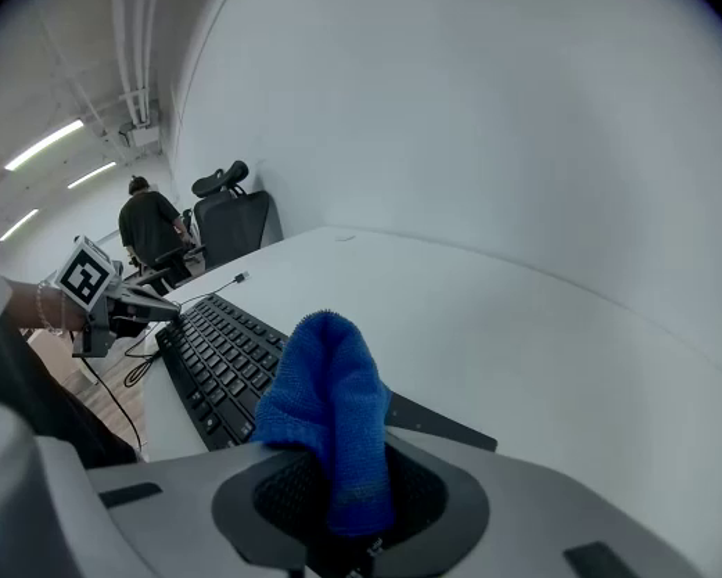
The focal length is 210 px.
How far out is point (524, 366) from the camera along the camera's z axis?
0.562ft

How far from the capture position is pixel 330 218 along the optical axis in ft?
2.40

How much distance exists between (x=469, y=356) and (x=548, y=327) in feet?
0.42

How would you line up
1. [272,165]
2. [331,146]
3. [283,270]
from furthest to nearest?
[272,165] > [331,146] > [283,270]

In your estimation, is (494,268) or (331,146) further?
(331,146)

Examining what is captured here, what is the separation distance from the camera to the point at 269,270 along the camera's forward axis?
1.478ft

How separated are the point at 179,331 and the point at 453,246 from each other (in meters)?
0.54

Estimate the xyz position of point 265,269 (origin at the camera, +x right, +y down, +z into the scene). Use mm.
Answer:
(-219, -49, 462)

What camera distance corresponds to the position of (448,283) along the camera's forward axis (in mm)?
322

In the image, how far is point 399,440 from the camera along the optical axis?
0.249 feet

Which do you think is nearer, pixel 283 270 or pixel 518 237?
pixel 518 237

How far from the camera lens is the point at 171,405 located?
155mm

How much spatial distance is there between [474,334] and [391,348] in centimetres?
9.8

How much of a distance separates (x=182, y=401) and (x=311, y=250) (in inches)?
17.45

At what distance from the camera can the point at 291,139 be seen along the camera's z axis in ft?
2.27

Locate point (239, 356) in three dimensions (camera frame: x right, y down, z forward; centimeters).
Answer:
(-12.9, 6.8, 19.5)

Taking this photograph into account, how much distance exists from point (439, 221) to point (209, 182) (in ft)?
3.65

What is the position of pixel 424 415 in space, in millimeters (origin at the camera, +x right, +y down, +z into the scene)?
(45, 86, 126)

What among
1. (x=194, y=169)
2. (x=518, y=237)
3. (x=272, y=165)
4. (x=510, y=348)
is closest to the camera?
(x=510, y=348)

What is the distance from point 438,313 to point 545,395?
150 millimetres

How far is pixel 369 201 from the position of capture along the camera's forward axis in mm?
586

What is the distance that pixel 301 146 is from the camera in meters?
0.68
